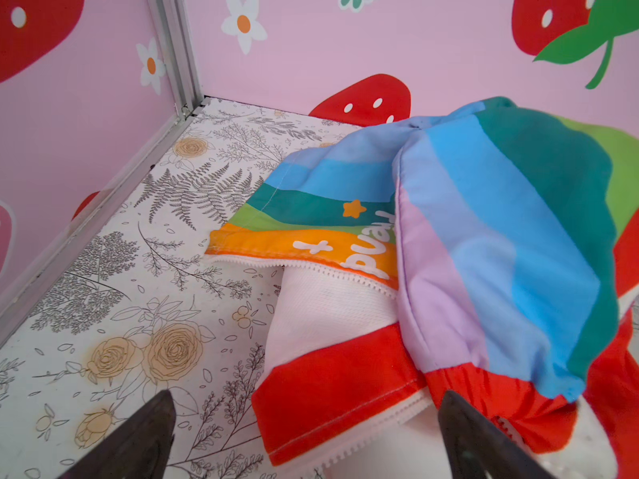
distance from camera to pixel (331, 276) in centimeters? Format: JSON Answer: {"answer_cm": 17.3}
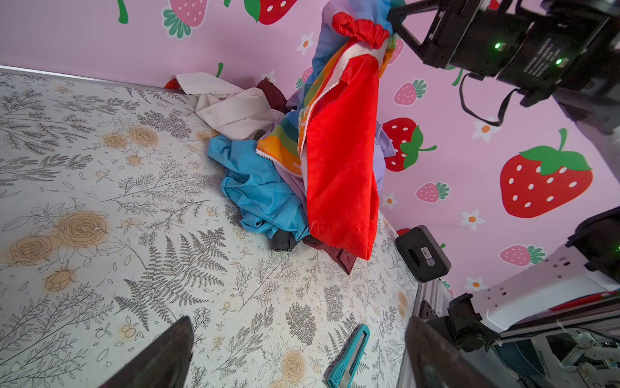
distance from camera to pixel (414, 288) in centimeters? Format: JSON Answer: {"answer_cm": 62.9}
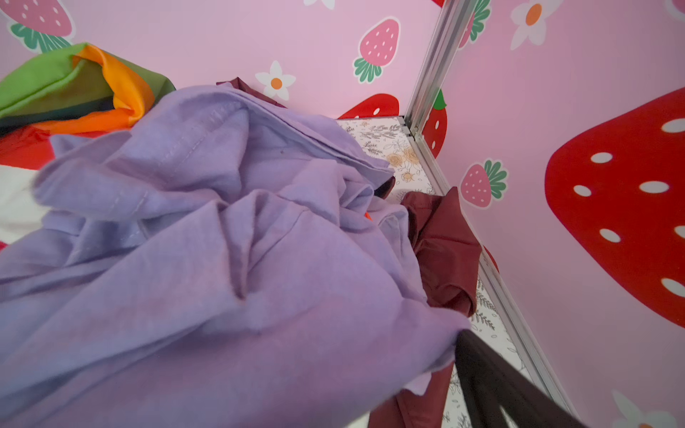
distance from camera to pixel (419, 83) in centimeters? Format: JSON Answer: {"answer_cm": 45.7}
